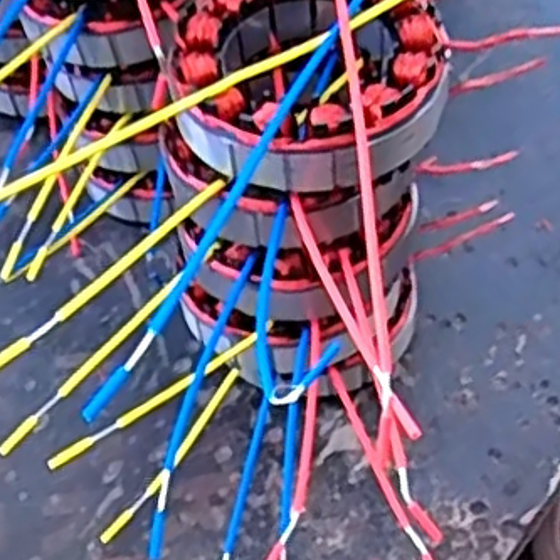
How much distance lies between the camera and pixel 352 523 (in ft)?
1.231

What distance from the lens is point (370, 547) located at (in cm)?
36.9

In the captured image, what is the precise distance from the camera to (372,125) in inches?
11.43

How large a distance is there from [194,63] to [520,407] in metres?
0.197

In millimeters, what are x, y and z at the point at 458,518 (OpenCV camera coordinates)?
(67, 90, 373)

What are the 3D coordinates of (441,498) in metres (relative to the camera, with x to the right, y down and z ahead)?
(0.062, 0.084, 0.379)

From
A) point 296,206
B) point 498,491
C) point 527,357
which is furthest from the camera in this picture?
point 527,357

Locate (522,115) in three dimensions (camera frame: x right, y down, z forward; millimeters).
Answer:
(123, -84, 503)

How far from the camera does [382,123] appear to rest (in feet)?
0.953

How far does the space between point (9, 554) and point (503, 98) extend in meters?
0.324

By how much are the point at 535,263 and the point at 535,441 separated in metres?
0.093

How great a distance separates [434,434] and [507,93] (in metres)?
0.202

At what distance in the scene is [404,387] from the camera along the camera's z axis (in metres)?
0.414

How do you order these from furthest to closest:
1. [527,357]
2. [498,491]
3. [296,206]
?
1. [527,357]
2. [498,491]
3. [296,206]

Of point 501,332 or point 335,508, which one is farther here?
point 501,332

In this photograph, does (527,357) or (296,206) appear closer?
(296,206)

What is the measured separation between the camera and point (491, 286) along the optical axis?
1.454 ft

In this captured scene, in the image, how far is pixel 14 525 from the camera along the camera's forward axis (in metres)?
0.384

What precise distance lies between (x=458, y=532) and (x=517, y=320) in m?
0.104

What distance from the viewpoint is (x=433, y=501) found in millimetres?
379

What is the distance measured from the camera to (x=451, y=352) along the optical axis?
0.424m

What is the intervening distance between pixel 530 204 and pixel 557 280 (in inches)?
1.81
